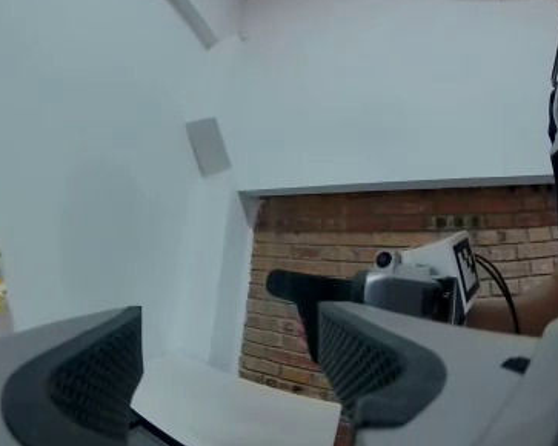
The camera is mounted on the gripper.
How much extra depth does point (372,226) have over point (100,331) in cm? The depth gap between point (100,331) and the farther point (372,226) is 78.0 centimetres.
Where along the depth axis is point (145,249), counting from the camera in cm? From the lens, point (145,249) is about 62.6 centimetres away.
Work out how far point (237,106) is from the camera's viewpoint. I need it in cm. The camera is separated from point (237,106) by 86.3 centimetres.
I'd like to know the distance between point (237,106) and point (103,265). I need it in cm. The actual distance between point (237,106) and point (103,265) is close to 75.9 centimetres.
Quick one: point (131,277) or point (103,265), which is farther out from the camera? In terms of distance to the camera, between point (103,265) and point (131,277) the larger belongs to point (131,277).
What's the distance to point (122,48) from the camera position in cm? Point (122,48) sits 47.3 centimetres from the camera.
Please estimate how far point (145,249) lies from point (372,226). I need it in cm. The actual distance between point (145,249) and point (372,226) is close to 77.1 centimetres.
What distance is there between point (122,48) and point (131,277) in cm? The estimated distance from point (131,277) to point (122,48) is 69.9 centimetres.
